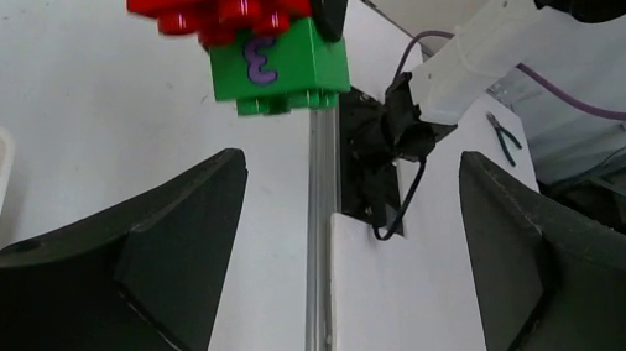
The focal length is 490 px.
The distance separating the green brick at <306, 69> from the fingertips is 3 cm.
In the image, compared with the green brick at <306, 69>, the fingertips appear lower.
